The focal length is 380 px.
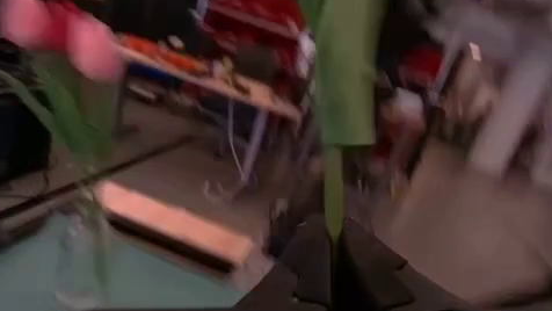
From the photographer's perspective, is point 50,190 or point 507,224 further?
point 507,224

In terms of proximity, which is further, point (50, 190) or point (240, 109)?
point (240, 109)

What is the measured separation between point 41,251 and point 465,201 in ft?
12.92

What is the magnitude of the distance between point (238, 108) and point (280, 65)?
21.34 inches

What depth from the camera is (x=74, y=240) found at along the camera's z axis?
1.404 ft

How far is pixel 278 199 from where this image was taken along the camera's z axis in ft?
10.00

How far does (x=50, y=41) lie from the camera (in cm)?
35.6

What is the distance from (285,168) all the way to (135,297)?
10.793 ft

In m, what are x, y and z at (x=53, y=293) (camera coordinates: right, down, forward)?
(-0.267, 0.166, 0.459)

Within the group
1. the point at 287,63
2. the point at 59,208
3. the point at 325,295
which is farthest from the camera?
the point at 287,63

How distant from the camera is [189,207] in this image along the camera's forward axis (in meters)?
2.52

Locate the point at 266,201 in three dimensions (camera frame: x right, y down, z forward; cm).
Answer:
(-7.4, 35.9, 293.5)

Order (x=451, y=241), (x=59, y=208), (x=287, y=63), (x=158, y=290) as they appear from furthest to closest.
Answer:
1. (x=287, y=63)
2. (x=451, y=241)
3. (x=59, y=208)
4. (x=158, y=290)

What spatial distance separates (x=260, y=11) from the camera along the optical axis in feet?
12.14

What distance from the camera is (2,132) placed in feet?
6.64

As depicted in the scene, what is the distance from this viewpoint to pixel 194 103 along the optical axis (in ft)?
14.44

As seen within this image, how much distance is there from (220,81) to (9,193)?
1.45 metres

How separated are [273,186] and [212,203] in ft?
2.43

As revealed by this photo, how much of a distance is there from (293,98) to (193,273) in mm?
2548

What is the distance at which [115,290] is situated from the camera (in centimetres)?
48.9

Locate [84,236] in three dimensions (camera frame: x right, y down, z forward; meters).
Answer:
(-0.214, 0.091, 0.429)

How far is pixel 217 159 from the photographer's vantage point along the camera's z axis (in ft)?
11.38

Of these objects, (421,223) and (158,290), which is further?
(421,223)
